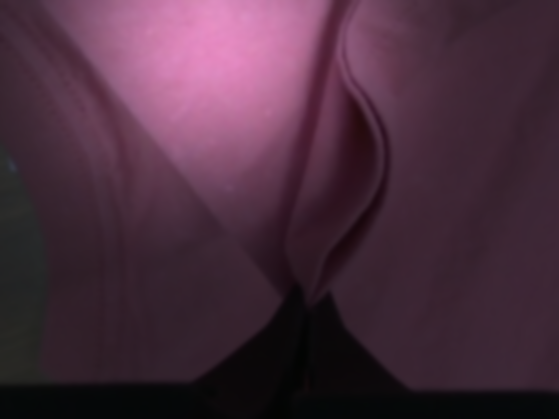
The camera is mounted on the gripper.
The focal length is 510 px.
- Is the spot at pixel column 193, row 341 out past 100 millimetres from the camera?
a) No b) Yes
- b
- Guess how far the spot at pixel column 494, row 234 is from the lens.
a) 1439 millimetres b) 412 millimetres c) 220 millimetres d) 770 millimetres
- c
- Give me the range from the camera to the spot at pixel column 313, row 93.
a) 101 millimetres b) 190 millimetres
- b
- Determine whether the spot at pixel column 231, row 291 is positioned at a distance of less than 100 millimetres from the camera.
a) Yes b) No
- b
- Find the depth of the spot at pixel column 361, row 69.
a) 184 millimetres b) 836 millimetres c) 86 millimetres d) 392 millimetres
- a
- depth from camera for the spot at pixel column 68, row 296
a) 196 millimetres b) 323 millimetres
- a
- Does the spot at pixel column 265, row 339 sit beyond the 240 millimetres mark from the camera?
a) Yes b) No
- b
